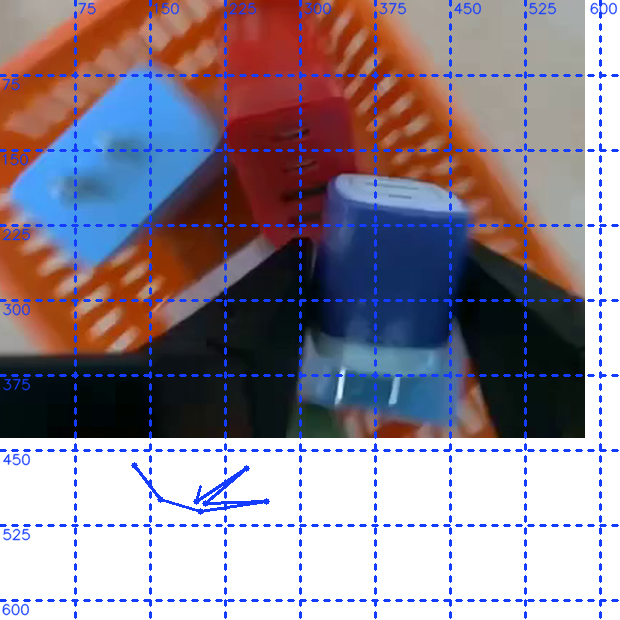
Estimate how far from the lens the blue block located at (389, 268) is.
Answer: 8.8 centimetres.
